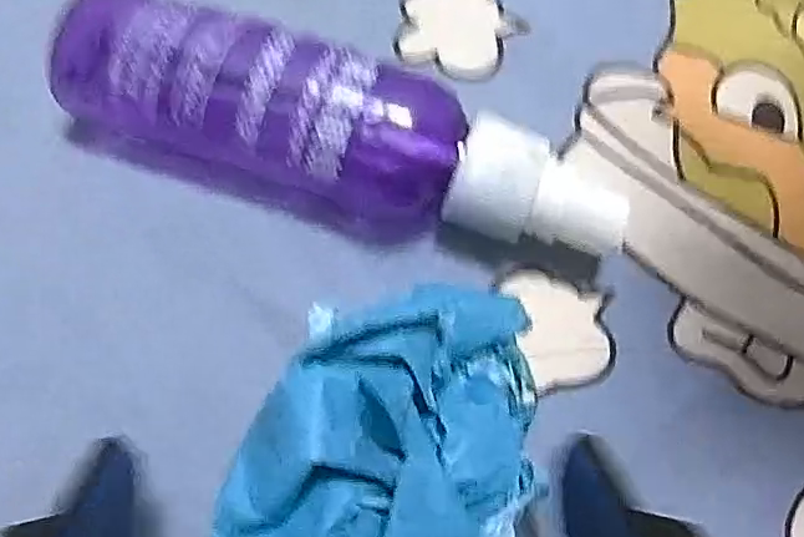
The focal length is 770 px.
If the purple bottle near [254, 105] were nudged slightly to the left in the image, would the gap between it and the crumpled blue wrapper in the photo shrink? no
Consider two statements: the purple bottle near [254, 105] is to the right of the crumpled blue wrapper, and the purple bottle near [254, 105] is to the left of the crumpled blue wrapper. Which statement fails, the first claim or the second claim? the first claim
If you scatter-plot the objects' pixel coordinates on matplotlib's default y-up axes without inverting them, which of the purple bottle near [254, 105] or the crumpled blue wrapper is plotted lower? the purple bottle
